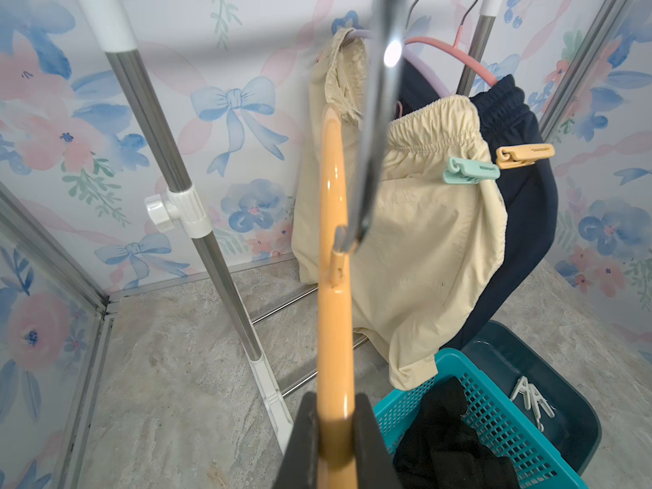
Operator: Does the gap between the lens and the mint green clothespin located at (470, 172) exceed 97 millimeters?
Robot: Yes
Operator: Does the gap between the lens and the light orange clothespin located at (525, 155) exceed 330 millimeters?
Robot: No
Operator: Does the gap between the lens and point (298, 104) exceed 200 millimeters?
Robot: Yes
